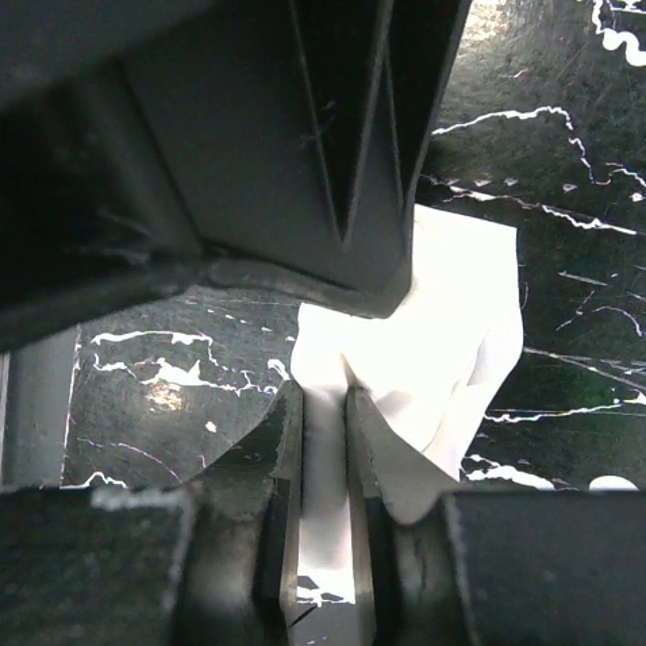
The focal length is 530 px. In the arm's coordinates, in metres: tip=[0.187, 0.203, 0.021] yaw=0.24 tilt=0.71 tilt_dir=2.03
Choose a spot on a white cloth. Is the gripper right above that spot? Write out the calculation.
White cloth: at (431, 364)
Spot straight below the gripper: (327, 398)
Gap right in the image: about 0.029 m
Gap up in the image: about 0.012 m
Image right, in the arm's axes = (cos(yaw), sin(yaw)) = (cos(0.24), sin(0.24)) = (0.971, 0.238)
Image up, in the arm's axes = (-sin(yaw), cos(yaw)) = (-0.238, 0.971)
Move = gap right * image right + gap up * image up = 0.029 * (0.971, 0.238) + 0.012 * (-0.238, 0.971) = (0.025, 0.019) m
Target = tip + move = (0.187, 0.203) + (0.025, 0.019) = (0.212, 0.222) m
Length of the move = sqrt(0.025^2 + 0.019^2) = 0.031 m
Lined up (within 0.02 m)? 0.031 >= 0.02, so no
